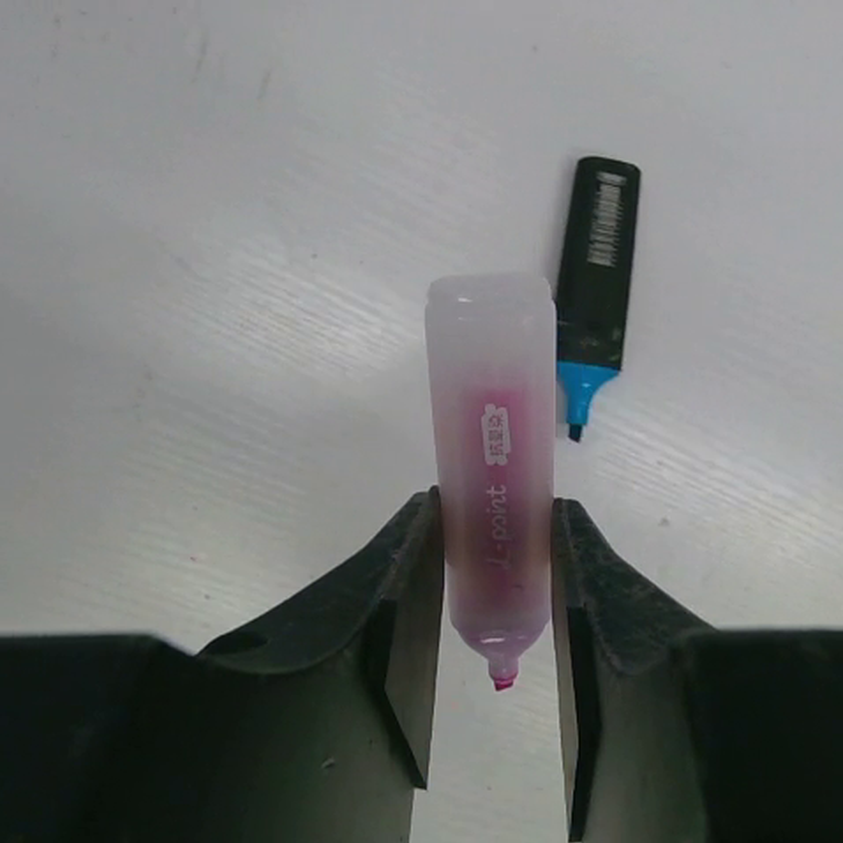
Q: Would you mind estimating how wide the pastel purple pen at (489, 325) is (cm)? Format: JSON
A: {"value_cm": 2.2}
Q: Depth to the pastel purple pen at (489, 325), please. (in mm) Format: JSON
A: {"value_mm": 116}
